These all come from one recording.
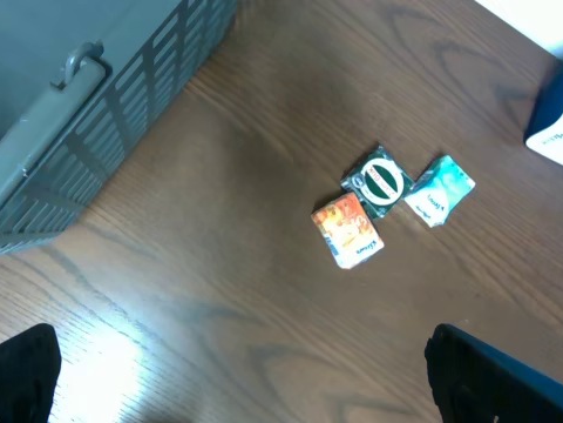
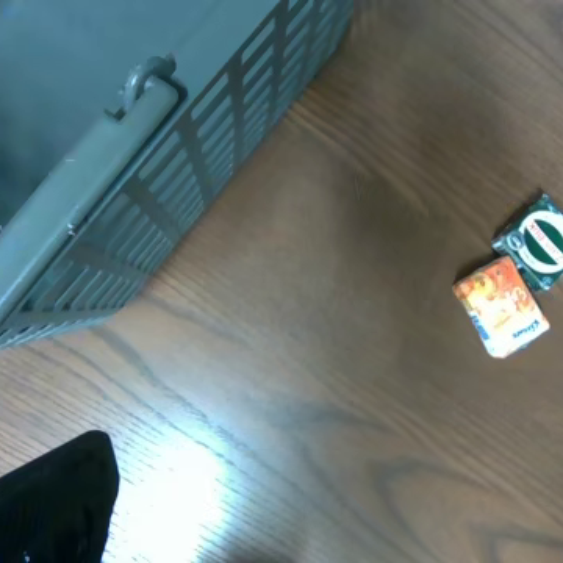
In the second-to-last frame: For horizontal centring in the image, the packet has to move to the left.
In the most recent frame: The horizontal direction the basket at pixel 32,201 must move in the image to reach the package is right.
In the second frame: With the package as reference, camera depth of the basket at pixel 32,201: closer.
